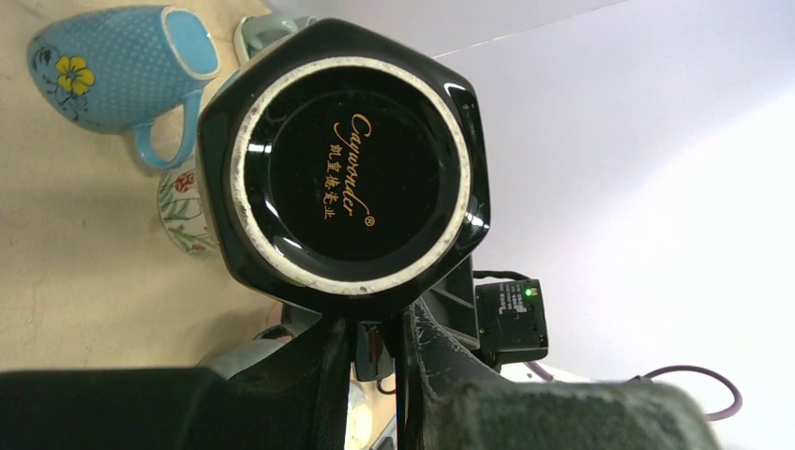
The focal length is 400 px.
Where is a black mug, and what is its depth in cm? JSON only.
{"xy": [340, 150], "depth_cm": 8.4}
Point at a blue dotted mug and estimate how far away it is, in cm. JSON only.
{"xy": [123, 61], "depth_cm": 26.5}
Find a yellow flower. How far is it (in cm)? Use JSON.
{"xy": [75, 79], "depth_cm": 27.0}
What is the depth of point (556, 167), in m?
0.826
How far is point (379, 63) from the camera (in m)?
0.079
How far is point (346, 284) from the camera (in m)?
0.081
